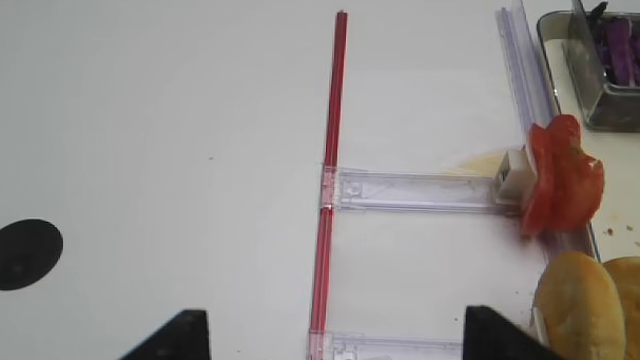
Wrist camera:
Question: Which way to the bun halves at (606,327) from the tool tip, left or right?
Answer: right

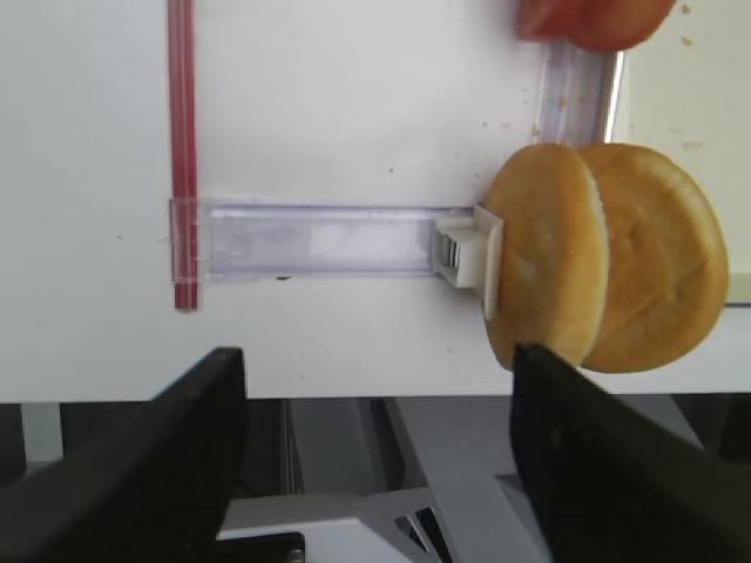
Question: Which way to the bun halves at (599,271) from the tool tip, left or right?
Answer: right

